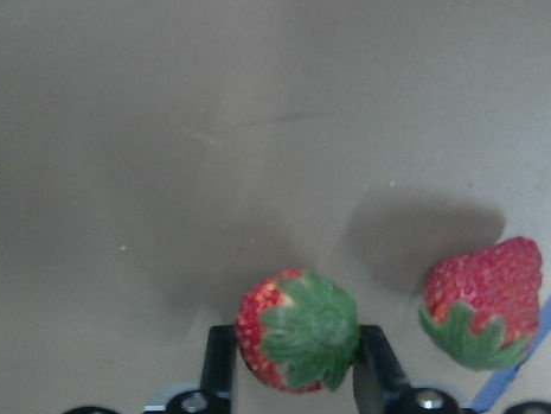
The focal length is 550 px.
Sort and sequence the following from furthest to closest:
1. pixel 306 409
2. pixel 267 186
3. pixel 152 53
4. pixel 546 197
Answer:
1. pixel 306 409
2. pixel 546 197
3. pixel 267 186
4. pixel 152 53

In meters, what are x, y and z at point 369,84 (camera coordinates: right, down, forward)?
(0.022, -0.029, 0.133)

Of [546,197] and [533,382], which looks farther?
[533,382]

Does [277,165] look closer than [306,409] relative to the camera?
Yes

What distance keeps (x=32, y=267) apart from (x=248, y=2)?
0.272 ft

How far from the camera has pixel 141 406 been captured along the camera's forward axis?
0.169m

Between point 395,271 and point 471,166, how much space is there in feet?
0.119

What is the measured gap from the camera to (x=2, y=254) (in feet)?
0.441

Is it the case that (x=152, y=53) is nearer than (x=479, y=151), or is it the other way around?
(x=152, y=53)

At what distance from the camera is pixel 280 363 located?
0.138 meters

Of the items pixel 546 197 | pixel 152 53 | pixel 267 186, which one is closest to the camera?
pixel 152 53

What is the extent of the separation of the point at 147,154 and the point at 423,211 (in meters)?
0.076

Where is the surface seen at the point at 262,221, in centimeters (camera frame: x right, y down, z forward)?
(-0.3, 0.4, 14.5)

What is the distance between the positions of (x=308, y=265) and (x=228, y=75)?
0.191ft

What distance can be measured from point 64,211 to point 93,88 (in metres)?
0.032

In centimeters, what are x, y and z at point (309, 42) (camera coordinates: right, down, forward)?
(0.8, -3.7, 12.5)

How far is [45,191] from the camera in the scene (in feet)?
0.423

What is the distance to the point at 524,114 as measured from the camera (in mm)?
146

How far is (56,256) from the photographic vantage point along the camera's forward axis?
0.451 feet

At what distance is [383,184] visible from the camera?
14.7 cm

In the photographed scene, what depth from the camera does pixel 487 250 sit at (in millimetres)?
153

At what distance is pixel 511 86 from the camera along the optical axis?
14.1 cm

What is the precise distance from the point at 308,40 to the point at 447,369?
0.407 feet
